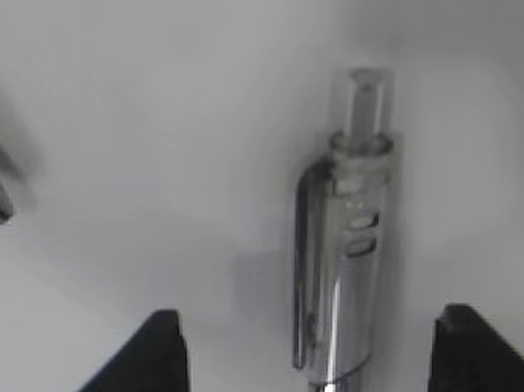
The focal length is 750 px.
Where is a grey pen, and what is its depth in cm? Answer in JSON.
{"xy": [339, 292], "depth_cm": 13.5}
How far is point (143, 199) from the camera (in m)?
0.141
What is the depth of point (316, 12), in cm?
12.5
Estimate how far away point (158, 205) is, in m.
0.141
